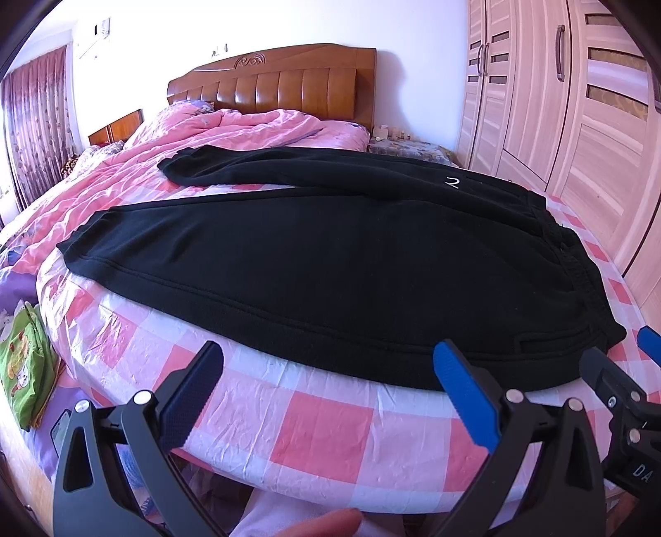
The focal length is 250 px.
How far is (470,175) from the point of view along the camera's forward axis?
0.430m

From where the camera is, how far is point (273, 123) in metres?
1.168

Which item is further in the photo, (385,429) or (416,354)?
(416,354)

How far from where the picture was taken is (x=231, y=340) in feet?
0.645

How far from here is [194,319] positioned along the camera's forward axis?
0.679 feet

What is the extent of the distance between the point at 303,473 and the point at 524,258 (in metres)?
0.309

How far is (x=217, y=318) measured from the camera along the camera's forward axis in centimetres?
20.7

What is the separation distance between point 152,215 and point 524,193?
692 millimetres

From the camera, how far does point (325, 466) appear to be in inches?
4.99

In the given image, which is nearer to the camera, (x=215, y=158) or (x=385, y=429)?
(x=385, y=429)

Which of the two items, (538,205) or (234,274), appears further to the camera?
(538,205)

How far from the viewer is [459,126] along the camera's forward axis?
4.647 feet

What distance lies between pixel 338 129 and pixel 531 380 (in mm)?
1417

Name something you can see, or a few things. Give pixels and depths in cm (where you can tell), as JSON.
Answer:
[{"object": "pink-and-white checked sheet", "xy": [314, 438], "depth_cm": 14.1}, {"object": "green bag", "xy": [25, 362]}, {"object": "rumpled pink duvet", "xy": [198, 135]}, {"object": "wooden headboard", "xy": [284, 81], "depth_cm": 137.0}]

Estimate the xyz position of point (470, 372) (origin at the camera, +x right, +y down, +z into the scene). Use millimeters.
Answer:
(53, 37, 79)

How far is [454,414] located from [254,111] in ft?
6.417

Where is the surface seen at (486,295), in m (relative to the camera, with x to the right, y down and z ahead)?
(0.150, 0.022, 0.209)

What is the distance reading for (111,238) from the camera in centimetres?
31.5
